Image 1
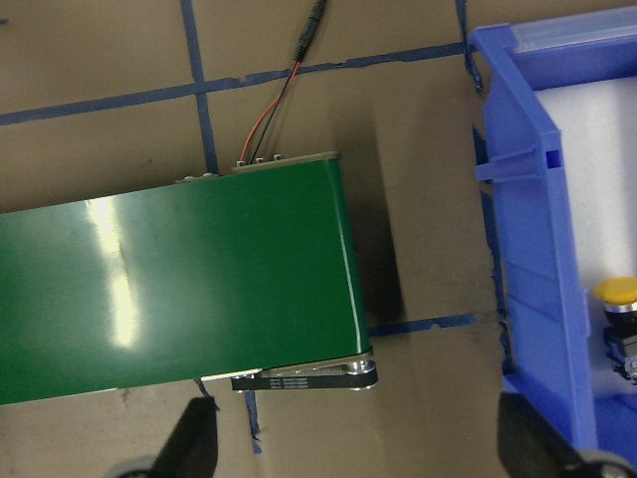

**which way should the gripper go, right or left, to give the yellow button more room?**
left

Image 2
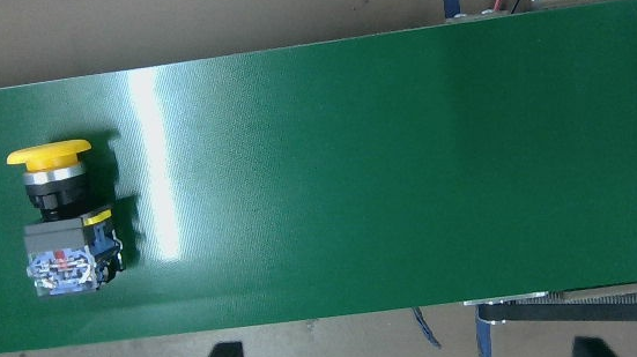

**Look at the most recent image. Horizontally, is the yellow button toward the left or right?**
left

